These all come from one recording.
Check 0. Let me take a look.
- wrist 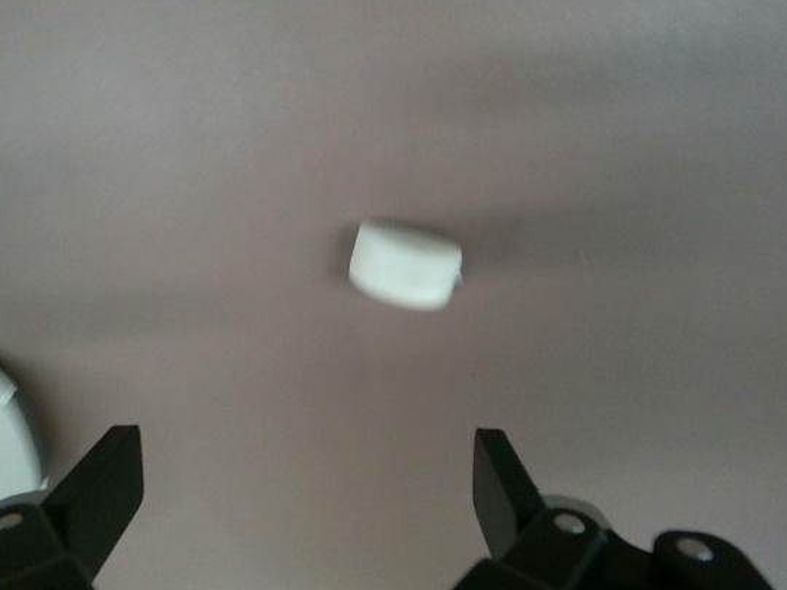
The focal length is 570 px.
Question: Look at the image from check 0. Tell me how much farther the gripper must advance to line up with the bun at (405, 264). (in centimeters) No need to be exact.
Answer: 16 centimeters

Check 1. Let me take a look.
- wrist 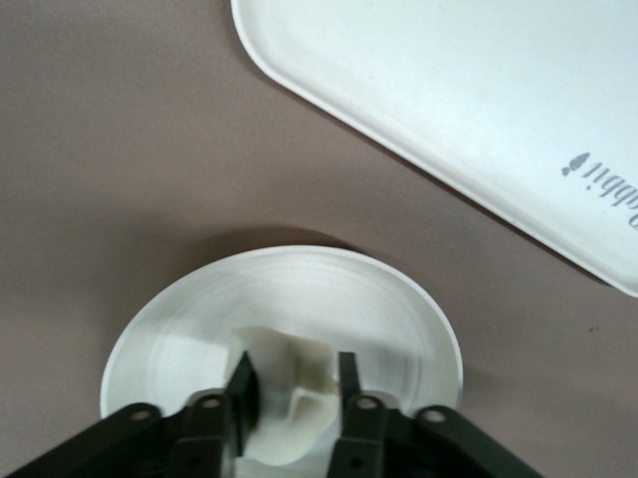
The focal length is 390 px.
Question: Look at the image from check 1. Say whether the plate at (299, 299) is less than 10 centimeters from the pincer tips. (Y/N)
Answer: Y

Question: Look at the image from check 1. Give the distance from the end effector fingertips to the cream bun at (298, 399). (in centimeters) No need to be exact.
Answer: 3 centimeters

